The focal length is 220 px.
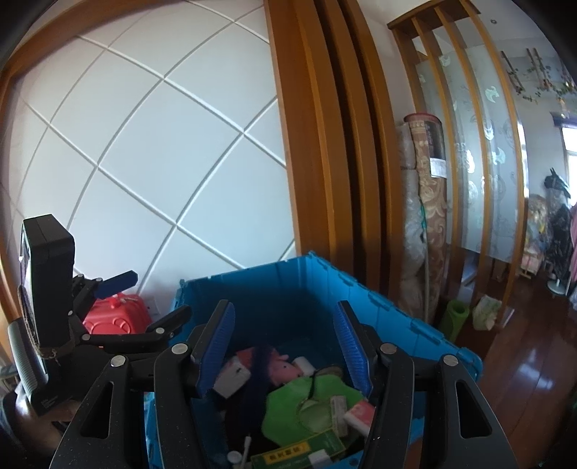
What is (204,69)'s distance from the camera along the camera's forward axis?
626mm

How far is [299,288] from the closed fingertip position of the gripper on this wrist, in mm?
577

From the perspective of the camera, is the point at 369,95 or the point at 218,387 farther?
the point at 369,95

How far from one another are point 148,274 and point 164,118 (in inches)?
23.69

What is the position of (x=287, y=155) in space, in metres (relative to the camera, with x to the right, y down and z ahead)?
(0.012, -0.318, 0.733)

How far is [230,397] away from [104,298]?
386 millimetres

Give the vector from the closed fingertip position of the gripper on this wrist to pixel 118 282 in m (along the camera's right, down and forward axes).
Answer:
(-0.178, 0.002, 0.057)

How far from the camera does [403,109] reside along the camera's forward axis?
96.4 cm

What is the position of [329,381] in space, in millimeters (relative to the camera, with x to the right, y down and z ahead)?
(102, 305, 428)

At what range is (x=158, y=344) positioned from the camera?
0.431 feet

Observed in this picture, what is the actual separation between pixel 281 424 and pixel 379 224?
0.782 m

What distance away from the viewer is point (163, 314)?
802mm

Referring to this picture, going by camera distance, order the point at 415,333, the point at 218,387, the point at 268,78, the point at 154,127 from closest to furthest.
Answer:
the point at 415,333 → the point at 218,387 → the point at 154,127 → the point at 268,78

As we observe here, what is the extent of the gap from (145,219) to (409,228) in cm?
111.9

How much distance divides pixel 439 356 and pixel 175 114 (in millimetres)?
993

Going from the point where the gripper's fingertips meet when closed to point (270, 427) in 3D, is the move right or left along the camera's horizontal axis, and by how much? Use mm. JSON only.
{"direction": "left", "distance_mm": 29}

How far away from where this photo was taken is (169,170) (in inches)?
27.47

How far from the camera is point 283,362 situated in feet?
1.803

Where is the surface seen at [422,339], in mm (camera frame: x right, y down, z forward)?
(209, 141, 268)

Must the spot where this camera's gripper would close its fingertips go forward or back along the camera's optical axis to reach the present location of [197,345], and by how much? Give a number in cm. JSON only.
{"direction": "back", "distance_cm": 5.2}

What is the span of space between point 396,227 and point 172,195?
92.0cm

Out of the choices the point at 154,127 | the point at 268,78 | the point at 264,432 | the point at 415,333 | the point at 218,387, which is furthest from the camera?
the point at 268,78

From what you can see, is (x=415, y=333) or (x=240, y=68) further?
(x=240, y=68)

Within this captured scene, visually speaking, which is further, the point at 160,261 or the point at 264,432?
the point at 160,261

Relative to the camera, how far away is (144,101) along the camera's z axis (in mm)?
588

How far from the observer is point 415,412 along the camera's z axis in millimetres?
248

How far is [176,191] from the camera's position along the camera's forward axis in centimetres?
72.4
